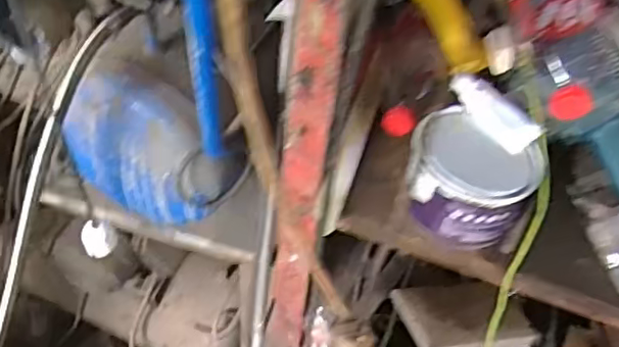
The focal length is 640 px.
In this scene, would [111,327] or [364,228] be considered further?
[111,327]

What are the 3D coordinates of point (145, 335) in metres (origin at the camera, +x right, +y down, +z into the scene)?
(-0.322, 0.318, 1.249)

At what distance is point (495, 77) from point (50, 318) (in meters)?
1.062

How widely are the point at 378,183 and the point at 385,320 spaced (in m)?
0.215

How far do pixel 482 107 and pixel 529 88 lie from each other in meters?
0.051

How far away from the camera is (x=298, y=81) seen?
0.544m

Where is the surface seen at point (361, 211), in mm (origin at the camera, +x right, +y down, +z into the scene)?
(56, 42, 696)

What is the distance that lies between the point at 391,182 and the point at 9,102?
630 mm

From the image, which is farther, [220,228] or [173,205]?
[220,228]

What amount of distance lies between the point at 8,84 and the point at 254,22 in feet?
1.549

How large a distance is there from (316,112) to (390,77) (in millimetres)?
182

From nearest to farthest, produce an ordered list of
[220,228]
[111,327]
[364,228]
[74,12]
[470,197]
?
1. [470,197]
2. [364,228]
3. [74,12]
4. [220,228]
5. [111,327]

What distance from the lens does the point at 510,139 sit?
2.098ft

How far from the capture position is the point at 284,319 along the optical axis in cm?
88.1

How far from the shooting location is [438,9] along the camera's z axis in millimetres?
698

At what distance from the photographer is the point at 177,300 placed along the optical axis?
47.73 inches

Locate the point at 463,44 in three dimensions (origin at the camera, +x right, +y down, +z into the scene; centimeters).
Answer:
(17.4, -14.6, 72.0)

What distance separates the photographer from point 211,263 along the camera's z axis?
47.30 inches

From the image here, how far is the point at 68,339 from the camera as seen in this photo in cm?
143.3

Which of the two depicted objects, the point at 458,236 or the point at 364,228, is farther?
the point at 364,228

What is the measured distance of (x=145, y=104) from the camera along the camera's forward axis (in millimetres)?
674

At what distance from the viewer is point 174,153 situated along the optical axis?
2.266ft

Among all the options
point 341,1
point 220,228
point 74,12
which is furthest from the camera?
point 220,228
